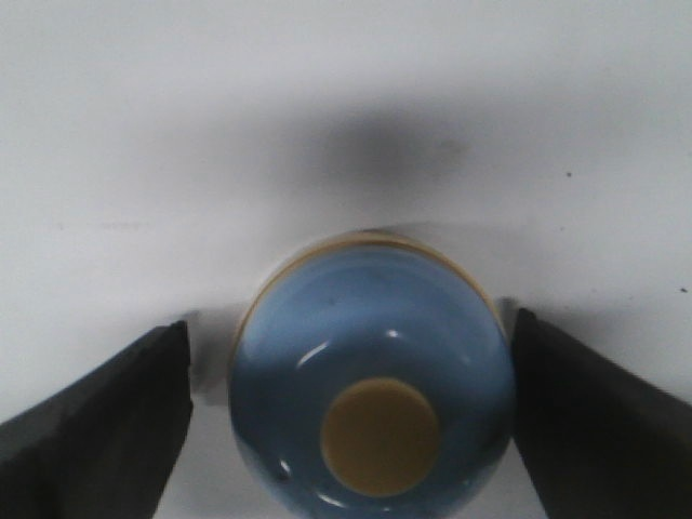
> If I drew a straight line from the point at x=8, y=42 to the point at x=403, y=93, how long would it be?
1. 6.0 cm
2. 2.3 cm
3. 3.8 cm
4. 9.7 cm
4
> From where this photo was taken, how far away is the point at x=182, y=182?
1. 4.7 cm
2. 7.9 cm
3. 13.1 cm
3
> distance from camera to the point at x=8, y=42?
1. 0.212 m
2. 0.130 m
2
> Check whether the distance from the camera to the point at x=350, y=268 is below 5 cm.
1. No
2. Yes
1
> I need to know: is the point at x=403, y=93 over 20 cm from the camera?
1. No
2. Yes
1
